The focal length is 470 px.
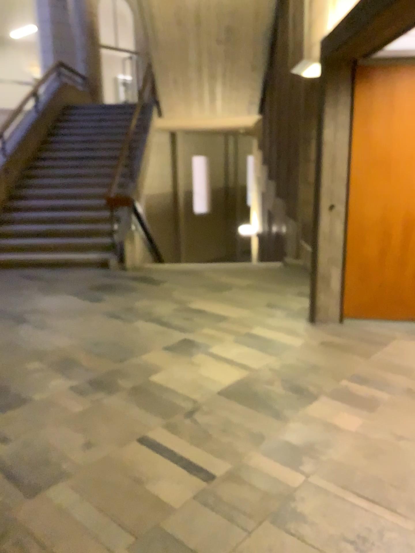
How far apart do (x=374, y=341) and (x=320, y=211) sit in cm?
110

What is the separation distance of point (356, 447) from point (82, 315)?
273cm

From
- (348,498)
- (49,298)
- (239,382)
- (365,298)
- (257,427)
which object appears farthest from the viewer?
(49,298)

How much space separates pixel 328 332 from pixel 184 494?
2125 millimetres

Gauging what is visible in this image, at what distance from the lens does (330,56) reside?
322 centimetres

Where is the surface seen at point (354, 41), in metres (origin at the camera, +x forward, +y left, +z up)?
(2.87, -0.90, 1.40)

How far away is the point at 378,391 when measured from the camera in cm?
281

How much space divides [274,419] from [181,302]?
2.24 m

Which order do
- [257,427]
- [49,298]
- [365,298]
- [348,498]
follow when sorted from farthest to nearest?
[49,298], [365,298], [257,427], [348,498]

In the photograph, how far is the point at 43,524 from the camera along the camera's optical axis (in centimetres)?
182

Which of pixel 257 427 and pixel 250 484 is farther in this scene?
pixel 257 427

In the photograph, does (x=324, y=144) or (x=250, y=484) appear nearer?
(x=250, y=484)

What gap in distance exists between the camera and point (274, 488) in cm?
201

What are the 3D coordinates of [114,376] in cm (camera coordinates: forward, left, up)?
(305, 60, -68)

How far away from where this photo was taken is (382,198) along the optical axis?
3666mm

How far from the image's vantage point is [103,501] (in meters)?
1.93

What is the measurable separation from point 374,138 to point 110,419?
2.75 metres

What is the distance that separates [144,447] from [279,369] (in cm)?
115

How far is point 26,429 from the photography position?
2455mm

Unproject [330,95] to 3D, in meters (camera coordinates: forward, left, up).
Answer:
(3.56, -0.94, 1.33)

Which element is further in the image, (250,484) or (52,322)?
(52,322)

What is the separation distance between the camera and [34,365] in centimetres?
324

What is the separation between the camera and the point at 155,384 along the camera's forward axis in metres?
2.93
